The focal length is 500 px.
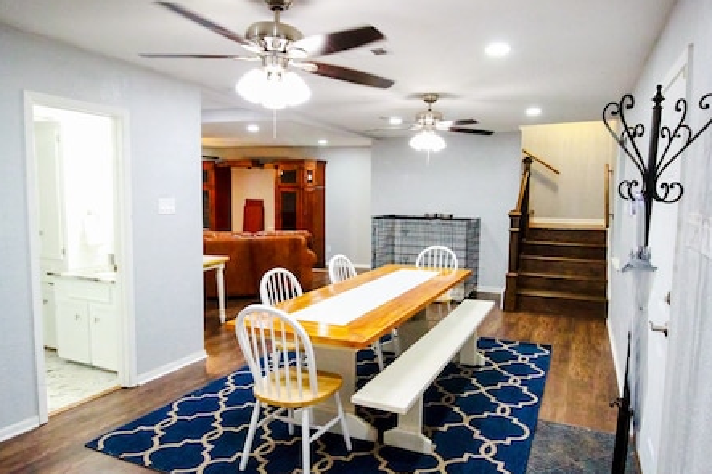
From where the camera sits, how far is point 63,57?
3104mm

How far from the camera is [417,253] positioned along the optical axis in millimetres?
7374

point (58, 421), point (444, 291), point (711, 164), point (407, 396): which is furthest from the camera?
point (444, 291)

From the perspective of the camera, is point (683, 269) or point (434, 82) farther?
point (434, 82)

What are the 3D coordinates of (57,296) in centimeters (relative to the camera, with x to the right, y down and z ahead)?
(-249, 50, 415)

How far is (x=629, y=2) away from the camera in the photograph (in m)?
2.34

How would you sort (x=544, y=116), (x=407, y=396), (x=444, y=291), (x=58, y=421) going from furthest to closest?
(x=544, y=116)
(x=444, y=291)
(x=58, y=421)
(x=407, y=396)

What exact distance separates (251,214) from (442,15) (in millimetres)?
7975

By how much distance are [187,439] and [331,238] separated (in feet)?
22.8

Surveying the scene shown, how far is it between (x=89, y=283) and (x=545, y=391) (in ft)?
11.7

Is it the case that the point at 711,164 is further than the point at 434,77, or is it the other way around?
the point at 434,77

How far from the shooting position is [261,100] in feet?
7.26

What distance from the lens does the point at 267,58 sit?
220cm

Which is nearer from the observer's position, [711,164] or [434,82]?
[711,164]

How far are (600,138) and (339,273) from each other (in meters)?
5.42

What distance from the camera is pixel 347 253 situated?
31.6 feet

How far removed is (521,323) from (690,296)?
4.05 meters

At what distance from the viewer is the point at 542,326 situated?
5.45m

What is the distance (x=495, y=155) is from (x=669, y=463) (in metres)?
5.79

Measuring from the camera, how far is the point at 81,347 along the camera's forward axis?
13.2ft

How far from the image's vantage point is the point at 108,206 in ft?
13.8

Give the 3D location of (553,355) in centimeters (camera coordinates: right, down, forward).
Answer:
(177, 107, 444)

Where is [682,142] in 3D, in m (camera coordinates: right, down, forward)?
(1.34, -0.39, 2.05)
